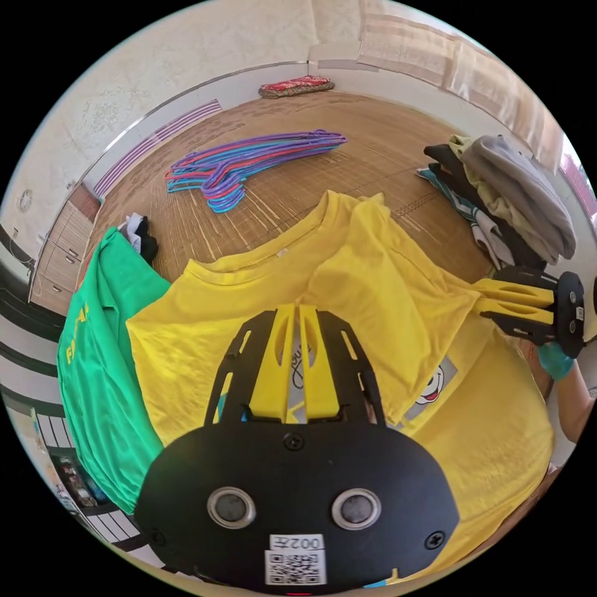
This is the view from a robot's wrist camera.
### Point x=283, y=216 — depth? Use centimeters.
Point x=283, y=216 sits about 31.9 centimeters away.

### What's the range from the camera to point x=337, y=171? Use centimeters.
About 36.7 centimeters from the camera.

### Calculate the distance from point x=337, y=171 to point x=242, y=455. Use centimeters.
That's roughly 51.6 centimeters.

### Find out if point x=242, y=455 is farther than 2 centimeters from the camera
yes

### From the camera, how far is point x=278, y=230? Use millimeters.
Roughly 309 millimeters.

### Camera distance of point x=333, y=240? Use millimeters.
It's roughly 272 millimeters from the lens.

